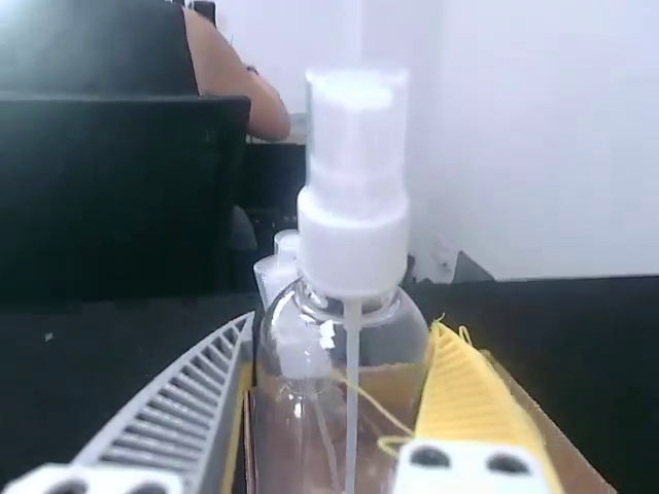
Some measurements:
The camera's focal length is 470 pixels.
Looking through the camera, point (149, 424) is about 3.4 inches away.
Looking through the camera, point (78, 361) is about 14.2 inches away.
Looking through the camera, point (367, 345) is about 4.1 inches away.
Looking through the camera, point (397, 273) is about 4.1 inches away.
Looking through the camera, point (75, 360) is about 14.2 inches away.
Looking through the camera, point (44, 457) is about 10.8 inches away.
